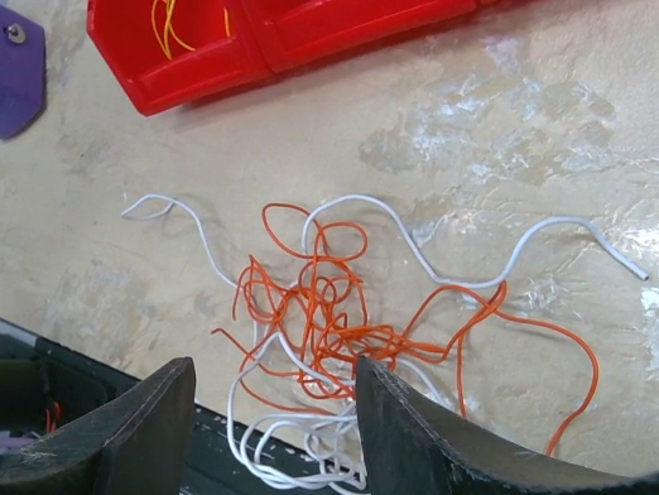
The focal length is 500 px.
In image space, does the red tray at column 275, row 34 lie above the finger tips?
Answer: Yes.
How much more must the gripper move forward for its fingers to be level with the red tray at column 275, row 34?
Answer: Approximately 222 mm.
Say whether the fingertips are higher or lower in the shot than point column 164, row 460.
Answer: Higher.
